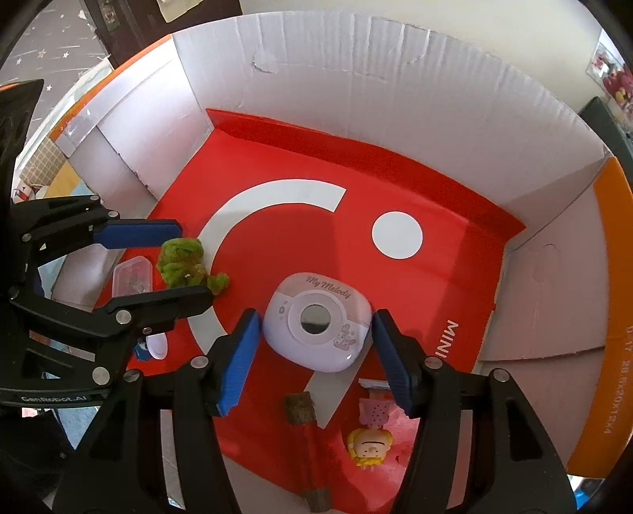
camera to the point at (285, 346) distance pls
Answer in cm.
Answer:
Its depth is about 10.5 cm.
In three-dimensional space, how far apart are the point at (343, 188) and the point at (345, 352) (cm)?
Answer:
Looks like 12.1 cm.
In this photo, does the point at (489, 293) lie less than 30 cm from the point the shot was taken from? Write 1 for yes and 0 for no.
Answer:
1
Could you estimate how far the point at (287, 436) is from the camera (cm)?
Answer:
It's roughly 12.1 cm from the lens.
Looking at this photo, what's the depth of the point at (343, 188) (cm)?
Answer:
The depth is 17.8 cm.
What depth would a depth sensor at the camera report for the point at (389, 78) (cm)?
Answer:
11.4 cm or so.
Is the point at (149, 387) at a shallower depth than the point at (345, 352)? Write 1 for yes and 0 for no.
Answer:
1
